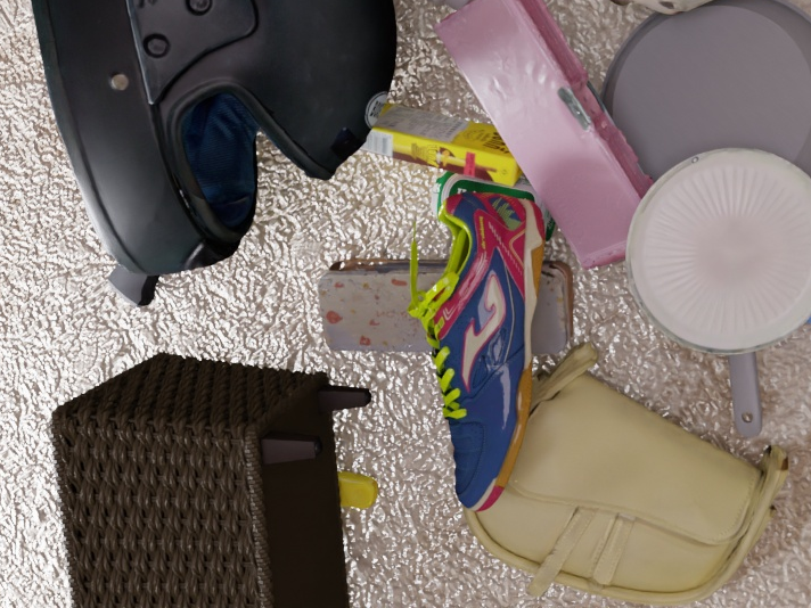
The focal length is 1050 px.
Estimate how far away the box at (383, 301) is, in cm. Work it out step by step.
Endpoints: (319, 306), (572, 309)
True span ~ 21.6 cm
Span in pixels = sqrt((572 - 319)**2 + (309 - 306)**2) = 253 px
Depth = focal length * true span / span in pixels = 1050 * 21.6 / 253 = 89.6 cm
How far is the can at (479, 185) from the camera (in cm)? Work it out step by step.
Endpoints: (435, 192), (554, 221)
True span ~ 10.3 cm
Span in pixels = sqrt((554 - 435)**2 + (221 - 192)**2) = 122 px
Depth = focal length * true span / span in pixels = 1050 * 10.3 / 122 = 88.6 cm
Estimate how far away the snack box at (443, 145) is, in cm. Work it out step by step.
Endpoints: (367, 135), (522, 174)
True span ~ 13.4 cm
Span in pixels = sqrt((522 - 367)**2 + (174 - 135)**2) = 160 px
Depth = focal length * true span / span in pixels = 1050 * 13.4 / 160 = 87.9 cm
